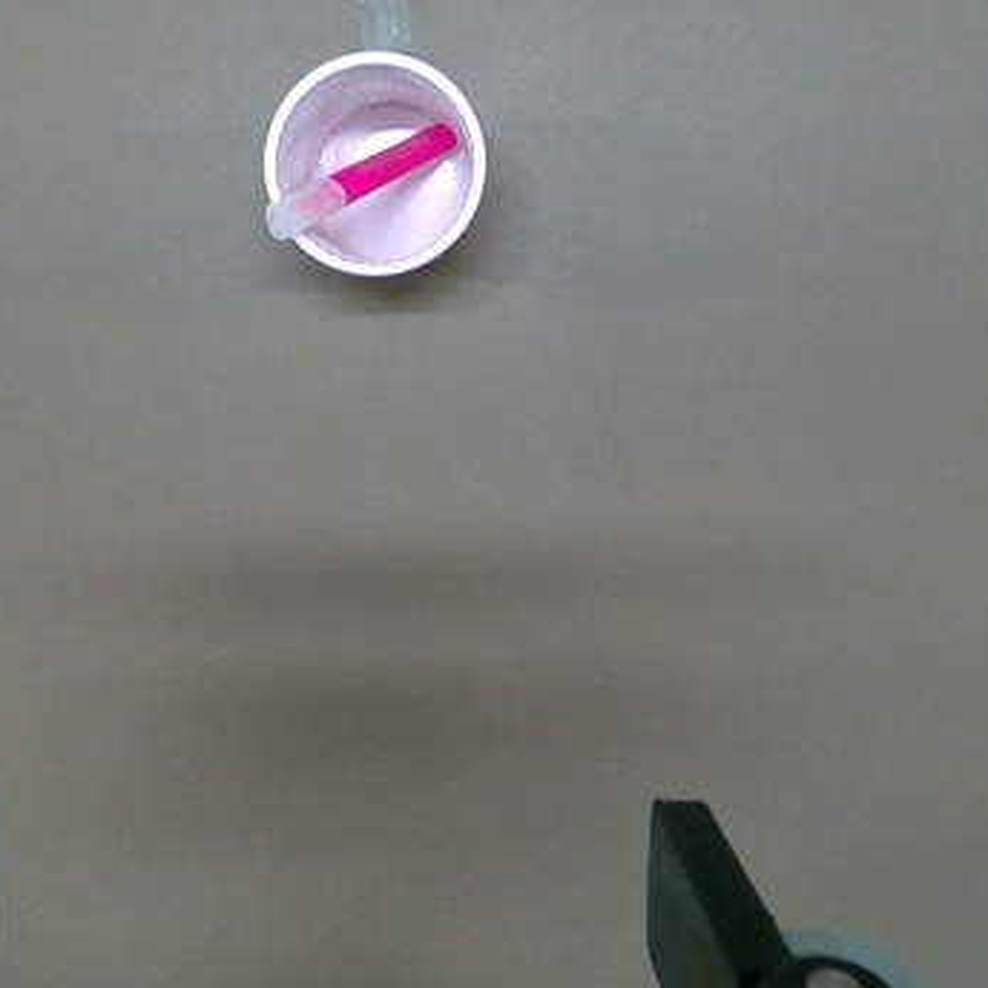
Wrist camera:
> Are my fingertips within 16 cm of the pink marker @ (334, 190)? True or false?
False.
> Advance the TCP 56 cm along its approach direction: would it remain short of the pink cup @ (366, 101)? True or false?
False.
